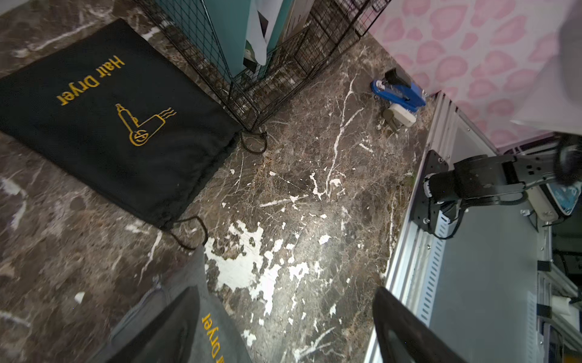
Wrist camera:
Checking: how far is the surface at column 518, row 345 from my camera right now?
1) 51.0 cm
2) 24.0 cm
1

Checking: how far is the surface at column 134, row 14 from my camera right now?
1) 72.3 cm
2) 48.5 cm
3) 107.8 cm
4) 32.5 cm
4

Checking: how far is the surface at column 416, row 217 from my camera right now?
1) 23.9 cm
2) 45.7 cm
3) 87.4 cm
2

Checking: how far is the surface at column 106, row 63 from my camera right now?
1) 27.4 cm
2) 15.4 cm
1

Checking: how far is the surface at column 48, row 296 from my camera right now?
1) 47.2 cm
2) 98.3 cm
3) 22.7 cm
3

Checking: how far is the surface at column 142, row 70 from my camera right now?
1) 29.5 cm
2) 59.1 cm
1

